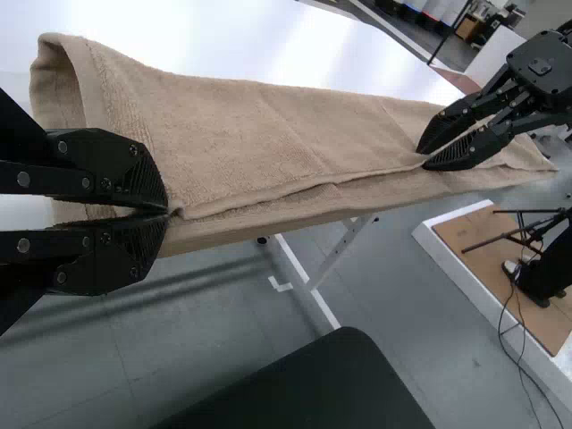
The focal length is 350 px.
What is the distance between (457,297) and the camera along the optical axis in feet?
5.26

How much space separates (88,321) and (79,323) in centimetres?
2.0

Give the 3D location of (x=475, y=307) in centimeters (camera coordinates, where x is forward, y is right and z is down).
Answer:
(160.5, 87.4, 44.3)

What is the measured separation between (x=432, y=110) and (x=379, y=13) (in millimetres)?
7714

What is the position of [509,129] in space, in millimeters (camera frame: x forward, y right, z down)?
(365, 235, -86)

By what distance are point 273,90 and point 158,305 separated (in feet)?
2.77

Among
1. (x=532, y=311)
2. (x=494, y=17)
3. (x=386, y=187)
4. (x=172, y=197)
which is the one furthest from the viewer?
(x=494, y=17)

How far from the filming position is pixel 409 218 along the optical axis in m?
1.90

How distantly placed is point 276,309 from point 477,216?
148.4 cm

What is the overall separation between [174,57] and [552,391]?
183.0 centimetres

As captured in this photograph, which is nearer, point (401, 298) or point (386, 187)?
point (386, 187)

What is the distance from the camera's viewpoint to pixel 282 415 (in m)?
0.61

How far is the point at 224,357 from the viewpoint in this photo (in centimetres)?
98.4

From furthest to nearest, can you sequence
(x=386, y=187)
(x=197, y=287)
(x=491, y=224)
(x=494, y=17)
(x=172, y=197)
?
(x=494, y=17) > (x=491, y=224) > (x=197, y=287) > (x=386, y=187) > (x=172, y=197)

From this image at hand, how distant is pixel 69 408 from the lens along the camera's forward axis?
2.534 ft

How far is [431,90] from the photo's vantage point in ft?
2.39

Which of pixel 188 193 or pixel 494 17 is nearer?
pixel 188 193

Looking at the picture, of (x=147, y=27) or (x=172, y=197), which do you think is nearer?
(x=172, y=197)

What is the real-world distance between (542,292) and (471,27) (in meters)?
9.32

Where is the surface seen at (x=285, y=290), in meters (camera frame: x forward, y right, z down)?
(1.223, 0.001, 0.275)

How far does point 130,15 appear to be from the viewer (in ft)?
1.30

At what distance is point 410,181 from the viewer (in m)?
0.38

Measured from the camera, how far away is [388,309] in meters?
1.38
